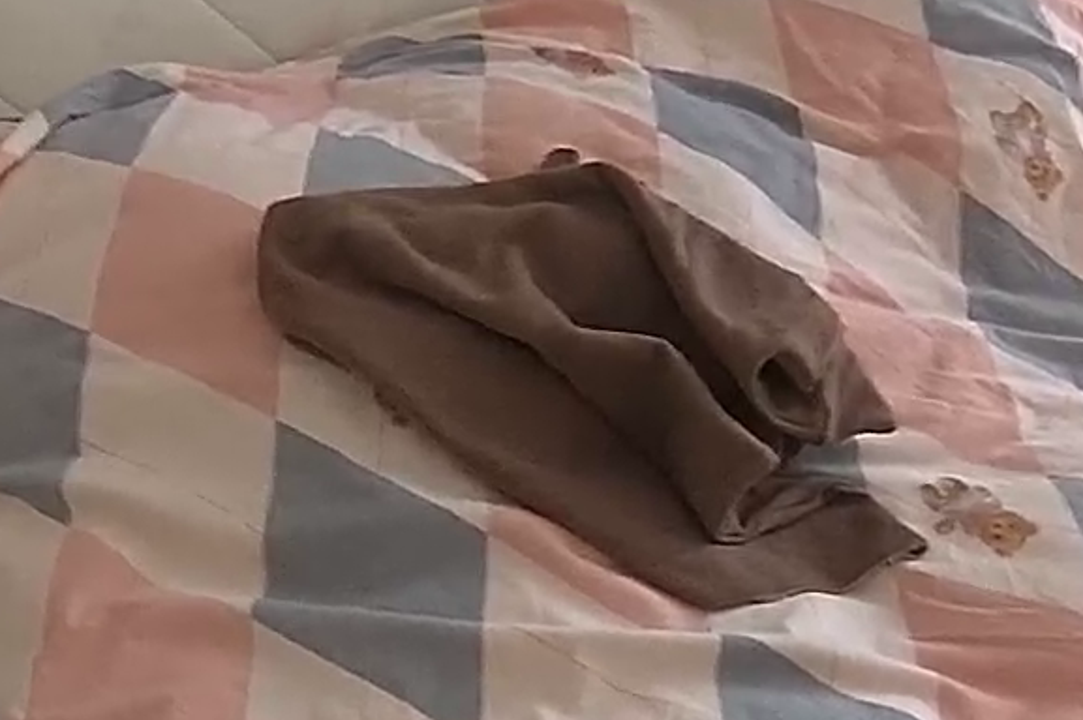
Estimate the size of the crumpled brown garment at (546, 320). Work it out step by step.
Physical size: about 40.3 cm
Edges: (341, 191), (921, 556)
Size in pixels = sqrt((921 - 341)^2 + (556 - 191)^2) = 685 px
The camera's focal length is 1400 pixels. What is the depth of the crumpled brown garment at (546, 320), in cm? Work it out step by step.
Depth = focal length * physical size / size in pixels = 1400 * 40.3 / 685 = 82.4 cm
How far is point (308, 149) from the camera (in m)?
0.92
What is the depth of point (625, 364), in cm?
76.6
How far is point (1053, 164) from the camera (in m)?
0.98
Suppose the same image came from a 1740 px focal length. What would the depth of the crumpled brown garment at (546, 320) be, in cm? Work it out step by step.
Depth = focal length * physical size / size in pixels = 1740 * 40.3 / 685 = 102.4 cm
